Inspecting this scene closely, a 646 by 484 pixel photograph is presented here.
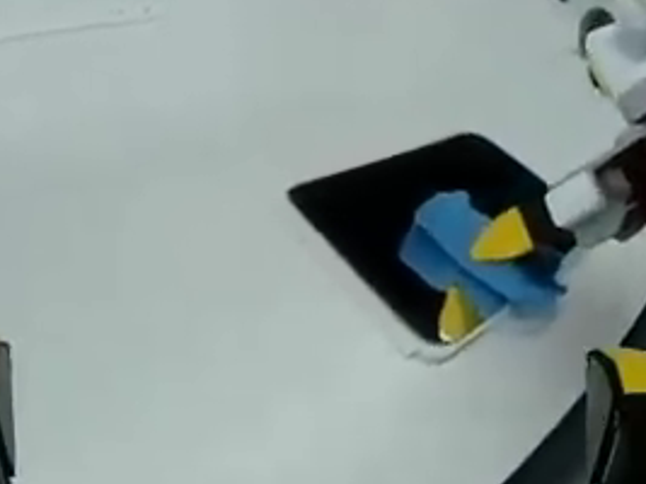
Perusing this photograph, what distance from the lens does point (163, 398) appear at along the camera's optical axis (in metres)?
0.249

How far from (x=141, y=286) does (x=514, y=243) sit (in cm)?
22.7

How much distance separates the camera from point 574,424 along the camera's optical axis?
10.82 inches

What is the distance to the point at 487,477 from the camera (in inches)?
9.63

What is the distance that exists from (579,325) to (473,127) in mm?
281

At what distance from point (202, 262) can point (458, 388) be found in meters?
0.178

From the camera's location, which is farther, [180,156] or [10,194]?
[180,156]

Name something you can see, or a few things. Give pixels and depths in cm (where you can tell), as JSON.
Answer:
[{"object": "white table", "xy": [10, 131], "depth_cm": 38.5}, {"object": "mirror", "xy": [390, 214]}, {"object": "blue cloth", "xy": [460, 245], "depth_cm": 33.5}]

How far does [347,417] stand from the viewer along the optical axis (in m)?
0.262

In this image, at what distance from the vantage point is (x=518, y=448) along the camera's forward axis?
26.0 centimetres

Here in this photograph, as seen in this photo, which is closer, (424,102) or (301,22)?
(424,102)

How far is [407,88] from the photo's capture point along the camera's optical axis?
1.935 feet

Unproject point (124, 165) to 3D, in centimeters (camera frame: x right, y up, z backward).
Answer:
(-15.8, 5.7, -38.3)

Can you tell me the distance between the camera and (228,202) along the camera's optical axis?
37.5cm

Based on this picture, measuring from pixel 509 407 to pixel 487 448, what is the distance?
33 millimetres

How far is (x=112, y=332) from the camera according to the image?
270 mm

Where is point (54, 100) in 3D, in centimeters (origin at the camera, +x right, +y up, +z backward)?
(-26.3, 13.0, -43.7)

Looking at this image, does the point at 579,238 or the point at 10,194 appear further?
the point at 10,194
